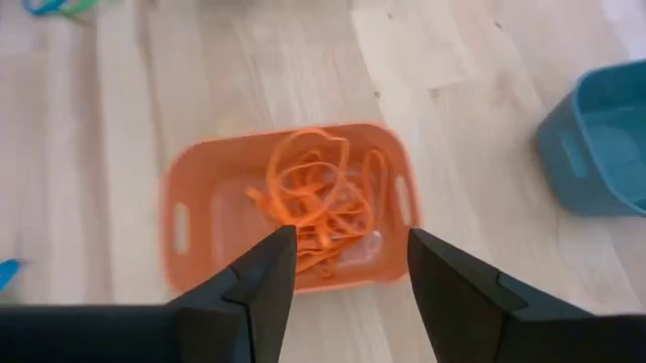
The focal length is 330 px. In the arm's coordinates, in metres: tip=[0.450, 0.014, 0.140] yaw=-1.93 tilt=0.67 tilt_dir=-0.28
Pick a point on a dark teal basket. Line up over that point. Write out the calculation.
Dark teal basket: at (611, 117)
Going straight down, the gripper lands at: (350, 266)
Offset right in the picture ≈ 0.220 m
Offset up in the picture ≈ 0.121 m
Picture right, in the arm's axes = (cos(yaw), sin(yaw)) = (cos(-1.93), sin(-1.93)) = (-0.352, -0.936)
Picture up, in the arm's axes = (-sin(yaw), cos(yaw)) = (0.936, -0.352)
Move = offset right × picture right + offset up × picture up = 0.220 × (-0.352, -0.936) + 0.121 × (0.936, -0.352) = (0.036, -0.249) m
New position = tip + move = (0.450, 0.014) + (0.036, -0.249) = (0.486, -0.235) m
Length of the move = √(0.036² + (-0.249)²) = 0.252 m
Lined up already (within 0.02 m)? 0.252 ≥ 0.02, so no
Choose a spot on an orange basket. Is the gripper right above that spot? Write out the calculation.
Orange basket: at (216, 223)
Going straight down, the gripper lands at: (350, 266)
Offset right in the picture ≈ -0.101 m
Offset up in the picture ≈ 0.032 m
Picture right, in the arm's axes = (cos(yaw), sin(yaw)) = (cos(-1.93), sin(-1.93)) = (-0.352, -0.936)
Picture up, in the arm's axes = (-sin(yaw), cos(yaw)) = (0.936, -0.352)
Move = offset right × picture right + offset up × picture up = -0.101 × (-0.352, -0.936) + 0.032 × (0.936, -0.352) = (0.066, 0.083) m
New position = tip + move = (0.450, 0.014) + (0.066, 0.083) = (0.516, 0.097) m
Length of the move = √(0.066² + 0.083²) = 0.106 m
Lined up (within 0.02 m)? 0.106 ≥ 0.02, so no
